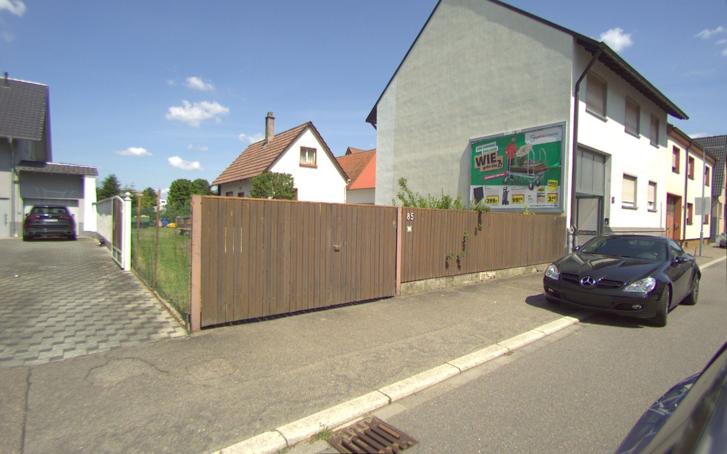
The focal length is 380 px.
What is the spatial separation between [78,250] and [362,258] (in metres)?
11.7

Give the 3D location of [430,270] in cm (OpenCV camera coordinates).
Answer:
(145, 93, 754)

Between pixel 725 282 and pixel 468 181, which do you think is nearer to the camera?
pixel 725 282

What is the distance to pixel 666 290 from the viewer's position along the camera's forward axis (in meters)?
5.60

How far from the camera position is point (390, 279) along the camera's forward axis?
22.4 ft

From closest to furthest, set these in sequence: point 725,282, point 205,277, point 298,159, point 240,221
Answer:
point 205,277 → point 240,221 → point 725,282 → point 298,159

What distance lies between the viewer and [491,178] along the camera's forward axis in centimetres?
1432

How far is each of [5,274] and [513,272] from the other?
11.7 m

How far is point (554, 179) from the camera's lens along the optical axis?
40.6ft

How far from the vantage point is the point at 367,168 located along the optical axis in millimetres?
31906

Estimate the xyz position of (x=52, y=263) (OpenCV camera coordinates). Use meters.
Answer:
(-8.00, 1.03, 9.81)

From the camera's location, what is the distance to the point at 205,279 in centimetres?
468

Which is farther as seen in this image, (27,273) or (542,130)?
(542,130)

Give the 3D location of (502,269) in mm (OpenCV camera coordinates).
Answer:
(3592, 1137, 9378)

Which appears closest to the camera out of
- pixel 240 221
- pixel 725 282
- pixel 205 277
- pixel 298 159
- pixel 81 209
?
pixel 205 277

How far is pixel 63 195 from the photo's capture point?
2192 cm

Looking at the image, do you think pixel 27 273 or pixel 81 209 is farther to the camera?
pixel 81 209

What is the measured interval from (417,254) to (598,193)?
38.3 ft

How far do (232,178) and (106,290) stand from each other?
54.0 ft

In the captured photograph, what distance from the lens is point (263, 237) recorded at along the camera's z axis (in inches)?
204

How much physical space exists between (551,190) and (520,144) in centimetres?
201

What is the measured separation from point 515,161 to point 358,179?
19.0m

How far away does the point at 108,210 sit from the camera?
49.3 meters
